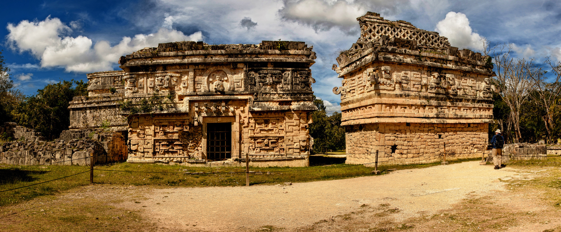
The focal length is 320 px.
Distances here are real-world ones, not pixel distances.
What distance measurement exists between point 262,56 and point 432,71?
24.3 feet

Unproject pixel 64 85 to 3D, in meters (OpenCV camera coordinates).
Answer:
(-16.82, -2.35, 24.81)

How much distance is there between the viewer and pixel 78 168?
11.9 m

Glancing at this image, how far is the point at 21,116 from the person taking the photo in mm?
22984

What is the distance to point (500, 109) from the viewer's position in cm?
2288

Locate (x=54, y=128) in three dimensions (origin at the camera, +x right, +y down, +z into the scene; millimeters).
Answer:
(-16687, 928, 23500)

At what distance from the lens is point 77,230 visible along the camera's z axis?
18.0ft

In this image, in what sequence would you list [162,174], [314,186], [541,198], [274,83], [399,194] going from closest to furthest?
1. [541,198]
2. [399,194]
3. [314,186]
4. [162,174]
5. [274,83]

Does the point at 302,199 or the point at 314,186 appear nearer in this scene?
the point at 302,199

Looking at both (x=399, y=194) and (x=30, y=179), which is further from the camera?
(x=30, y=179)

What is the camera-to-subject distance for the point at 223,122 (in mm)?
13664

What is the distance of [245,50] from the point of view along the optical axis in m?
13.8

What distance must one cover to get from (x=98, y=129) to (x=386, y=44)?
15124 mm

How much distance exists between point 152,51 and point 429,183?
12.2 m

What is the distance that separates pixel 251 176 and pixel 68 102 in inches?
828

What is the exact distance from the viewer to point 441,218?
5637 millimetres

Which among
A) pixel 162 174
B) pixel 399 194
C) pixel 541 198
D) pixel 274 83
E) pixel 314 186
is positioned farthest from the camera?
pixel 274 83

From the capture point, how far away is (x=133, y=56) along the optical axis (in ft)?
46.5

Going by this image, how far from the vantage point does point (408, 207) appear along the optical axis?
21.6ft

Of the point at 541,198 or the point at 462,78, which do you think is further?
the point at 462,78

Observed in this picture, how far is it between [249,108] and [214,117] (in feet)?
5.08

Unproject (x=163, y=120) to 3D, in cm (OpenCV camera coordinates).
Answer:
(-499, 18, 1362)

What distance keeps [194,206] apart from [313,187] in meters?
3.47
